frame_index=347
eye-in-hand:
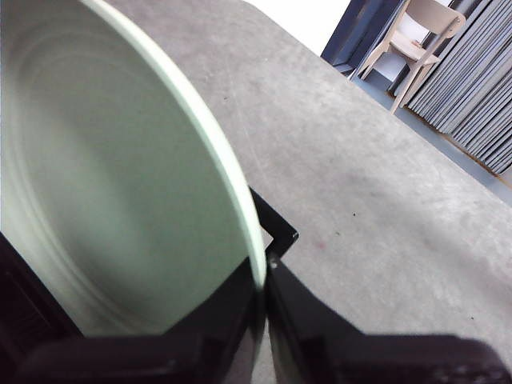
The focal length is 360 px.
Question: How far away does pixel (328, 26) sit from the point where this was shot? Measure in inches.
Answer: ~53 in

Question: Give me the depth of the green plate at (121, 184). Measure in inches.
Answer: ~6 in

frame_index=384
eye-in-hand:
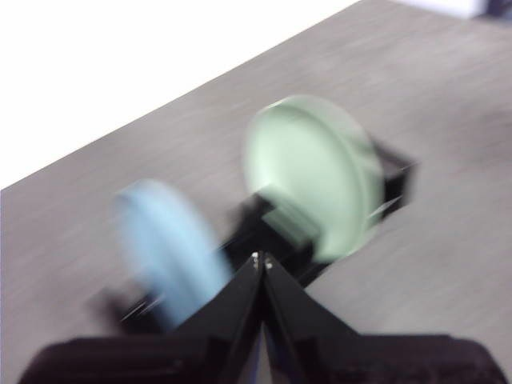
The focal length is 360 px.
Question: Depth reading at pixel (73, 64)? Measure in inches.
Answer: ~25 in

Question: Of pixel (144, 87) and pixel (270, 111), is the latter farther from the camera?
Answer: No

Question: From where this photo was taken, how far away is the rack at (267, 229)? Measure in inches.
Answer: ~18 in

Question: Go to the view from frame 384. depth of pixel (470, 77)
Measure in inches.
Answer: ~27 in

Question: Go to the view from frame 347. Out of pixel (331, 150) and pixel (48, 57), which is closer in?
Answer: Pixel (48, 57)

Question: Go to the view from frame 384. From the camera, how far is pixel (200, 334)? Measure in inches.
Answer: ~3 in

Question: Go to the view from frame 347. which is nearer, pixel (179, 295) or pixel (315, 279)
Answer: Pixel (179, 295)

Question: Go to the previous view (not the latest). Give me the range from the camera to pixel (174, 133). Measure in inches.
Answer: ~5 in

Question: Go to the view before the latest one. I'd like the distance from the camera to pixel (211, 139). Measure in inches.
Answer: ~4 in

